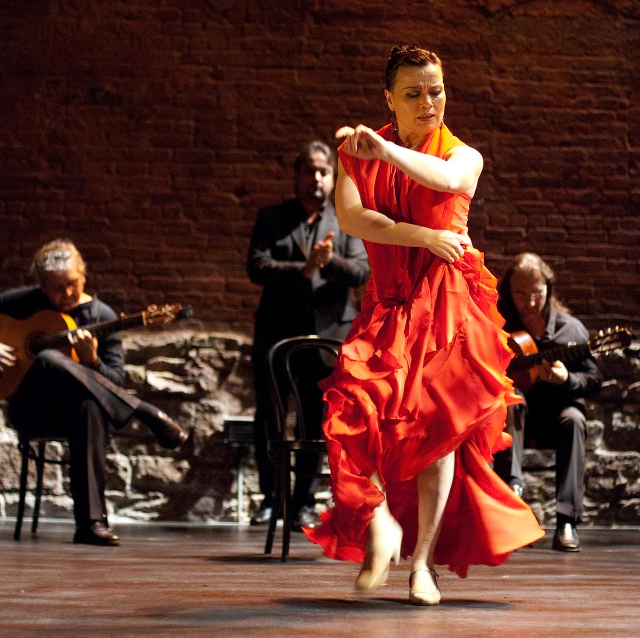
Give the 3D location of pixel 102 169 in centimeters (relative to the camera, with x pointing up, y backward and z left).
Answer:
(83, -1152, 121)

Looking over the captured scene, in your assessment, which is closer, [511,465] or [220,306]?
[511,465]

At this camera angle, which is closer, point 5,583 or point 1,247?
point 5,583

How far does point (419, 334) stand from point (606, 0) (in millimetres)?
7200

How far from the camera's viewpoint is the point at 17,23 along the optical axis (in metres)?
11.5

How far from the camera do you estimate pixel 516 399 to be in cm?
502

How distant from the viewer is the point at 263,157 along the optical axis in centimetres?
1150

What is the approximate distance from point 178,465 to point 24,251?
1475 mm

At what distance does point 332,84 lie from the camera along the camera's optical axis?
1152 centimetres

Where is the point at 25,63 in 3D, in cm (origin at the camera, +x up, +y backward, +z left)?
(142, -1148, 164)

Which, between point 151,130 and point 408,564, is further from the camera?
point 151,130

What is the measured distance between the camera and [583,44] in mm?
11594

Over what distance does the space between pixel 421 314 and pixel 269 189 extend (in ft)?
22.1

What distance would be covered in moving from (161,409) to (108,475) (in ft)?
1.51

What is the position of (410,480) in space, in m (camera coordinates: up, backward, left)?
(-0.40, -5.10, -0.22)

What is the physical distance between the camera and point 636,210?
11609 millimetres

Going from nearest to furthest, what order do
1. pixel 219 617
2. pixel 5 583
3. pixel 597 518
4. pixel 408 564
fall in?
1. pixel 219 617
2. pixel 5 583
3. pixel 408 564
4. pixel 597 518

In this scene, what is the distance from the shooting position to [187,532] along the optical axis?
9734 millimetres

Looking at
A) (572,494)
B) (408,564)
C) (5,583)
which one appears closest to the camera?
(5,583)

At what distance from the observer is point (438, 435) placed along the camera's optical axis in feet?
15.4

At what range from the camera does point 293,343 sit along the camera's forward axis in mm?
7539

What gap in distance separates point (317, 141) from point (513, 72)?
70.4 inches

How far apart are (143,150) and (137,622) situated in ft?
25.0
